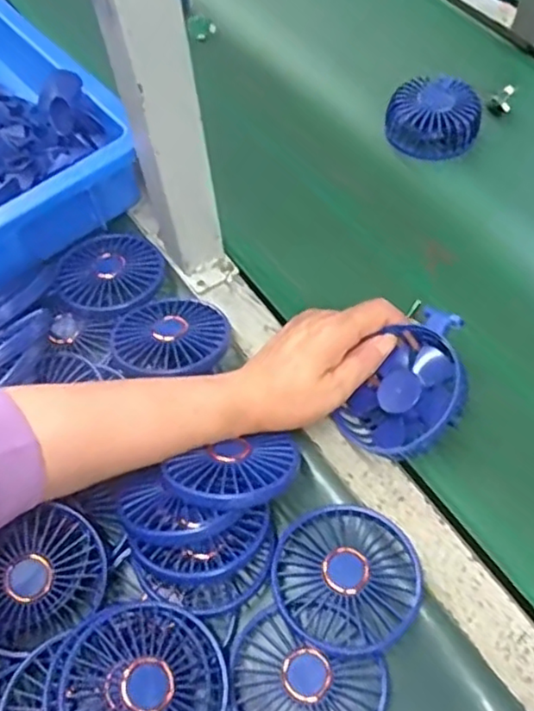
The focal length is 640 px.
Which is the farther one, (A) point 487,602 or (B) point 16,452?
(A) point 487,602

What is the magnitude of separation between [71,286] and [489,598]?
376 millimetres

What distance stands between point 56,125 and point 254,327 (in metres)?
0.256

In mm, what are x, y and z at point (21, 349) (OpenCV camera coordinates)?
(-165, -4, 429)

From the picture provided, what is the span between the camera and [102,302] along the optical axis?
0.506 metres

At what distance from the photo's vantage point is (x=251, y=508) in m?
0.399

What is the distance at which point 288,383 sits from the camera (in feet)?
1.339

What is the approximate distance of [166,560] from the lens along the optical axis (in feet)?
1.275

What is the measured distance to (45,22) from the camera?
899 mm

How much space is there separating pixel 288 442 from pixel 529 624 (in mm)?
180

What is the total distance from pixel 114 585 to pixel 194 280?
0.238 metres

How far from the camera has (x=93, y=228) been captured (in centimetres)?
54.2

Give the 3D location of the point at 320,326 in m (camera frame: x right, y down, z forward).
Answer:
(0.035, -0.019, 0.420)

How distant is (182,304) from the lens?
0.500 meters

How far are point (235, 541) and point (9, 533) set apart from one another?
13.7cm

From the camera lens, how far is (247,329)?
0.500 m

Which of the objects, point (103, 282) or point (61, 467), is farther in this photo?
point (103, 282)

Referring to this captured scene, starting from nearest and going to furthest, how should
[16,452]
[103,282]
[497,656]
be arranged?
[16,452] → [497,656] → [103,282]

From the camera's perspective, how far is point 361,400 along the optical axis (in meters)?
0.444

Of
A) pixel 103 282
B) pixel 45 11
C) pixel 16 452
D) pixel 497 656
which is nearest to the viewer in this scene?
pixel 16 452

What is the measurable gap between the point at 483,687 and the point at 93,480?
0.256 m

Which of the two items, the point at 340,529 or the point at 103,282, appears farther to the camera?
the point at 103,282

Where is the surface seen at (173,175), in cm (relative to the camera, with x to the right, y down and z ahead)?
(-6.5, -12.6, 44.3)
